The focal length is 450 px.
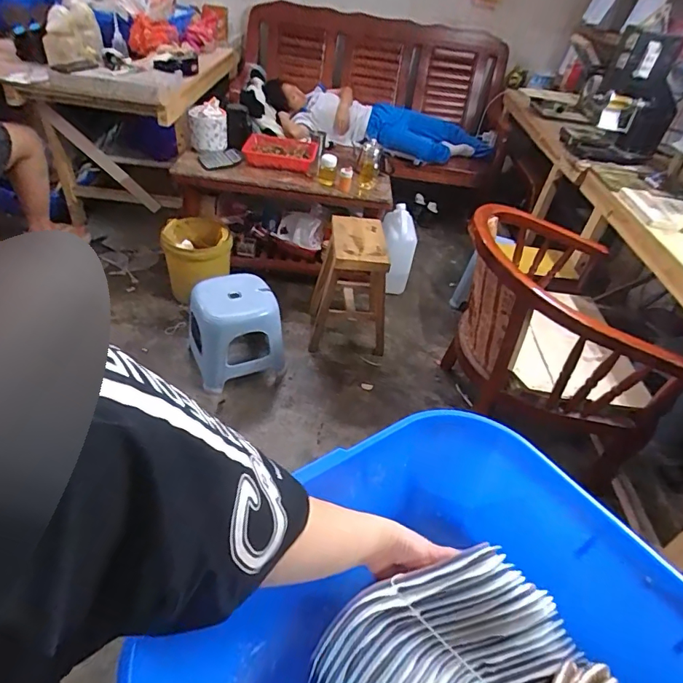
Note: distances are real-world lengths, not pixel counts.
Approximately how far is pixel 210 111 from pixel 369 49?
1.16m

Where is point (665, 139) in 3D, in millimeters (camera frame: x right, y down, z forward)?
(1095, -682, 1525)

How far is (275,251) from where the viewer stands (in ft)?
7.02

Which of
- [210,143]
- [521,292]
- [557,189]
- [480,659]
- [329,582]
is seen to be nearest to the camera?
[480,659]

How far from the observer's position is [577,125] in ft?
5.33

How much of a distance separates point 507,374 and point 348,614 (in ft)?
3.10

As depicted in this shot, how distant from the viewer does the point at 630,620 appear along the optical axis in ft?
1.68

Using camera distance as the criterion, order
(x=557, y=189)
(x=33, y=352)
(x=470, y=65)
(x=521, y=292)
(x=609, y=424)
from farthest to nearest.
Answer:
1. (x=470, y=65)
2. (x=557, y=189)
3. (x=609, y=424)
4. (x=521, y=292)
5. (x=33, y=352)

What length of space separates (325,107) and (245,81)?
1.436 feet

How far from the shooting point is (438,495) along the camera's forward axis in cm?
65.0

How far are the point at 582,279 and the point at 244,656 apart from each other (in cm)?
160.0

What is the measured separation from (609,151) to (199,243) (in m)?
1.59

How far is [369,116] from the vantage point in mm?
2628

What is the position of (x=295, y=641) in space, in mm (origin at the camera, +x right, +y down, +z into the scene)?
(-55, 359, 542)

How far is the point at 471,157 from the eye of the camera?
2.53 metres

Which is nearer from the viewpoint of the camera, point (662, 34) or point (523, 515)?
point (523, 515)

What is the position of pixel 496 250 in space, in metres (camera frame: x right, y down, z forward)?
(0.383, -0.226, 1.119)

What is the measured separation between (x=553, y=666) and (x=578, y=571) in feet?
0.38

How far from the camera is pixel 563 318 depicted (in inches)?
40.25

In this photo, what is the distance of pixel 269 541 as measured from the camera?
12.17 inches

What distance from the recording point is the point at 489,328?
1264mm

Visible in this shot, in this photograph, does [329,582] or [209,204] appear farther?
[209,204]

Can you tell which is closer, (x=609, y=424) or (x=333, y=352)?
(x=609, y=424)
